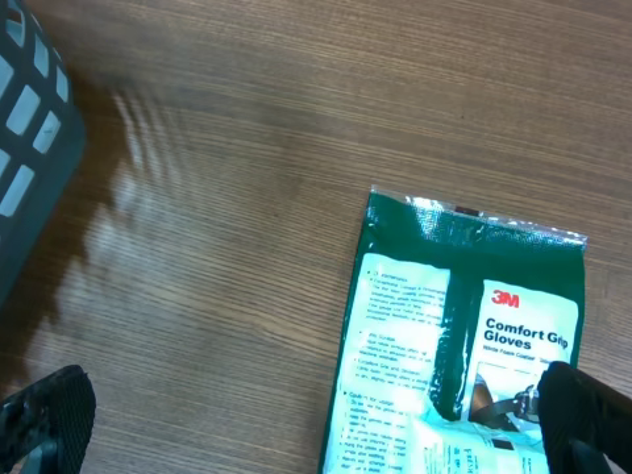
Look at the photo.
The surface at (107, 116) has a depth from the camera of 28.2 cm.
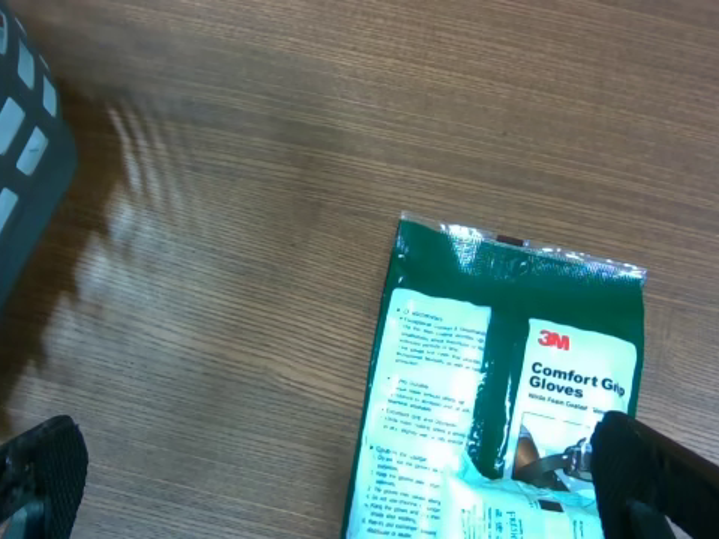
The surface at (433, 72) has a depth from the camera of 29.9 cm.
